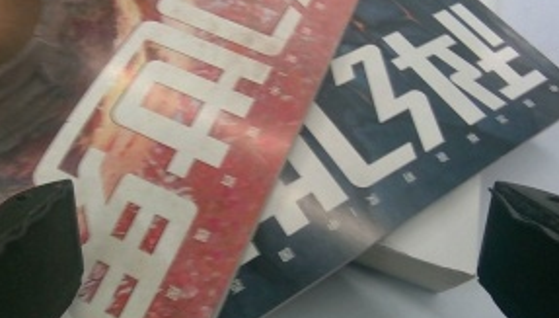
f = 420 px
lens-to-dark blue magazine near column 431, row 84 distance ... 138 mm
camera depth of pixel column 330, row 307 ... 123 mm
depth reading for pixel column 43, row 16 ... 122 mm
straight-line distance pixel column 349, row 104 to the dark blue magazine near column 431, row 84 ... 29 mm
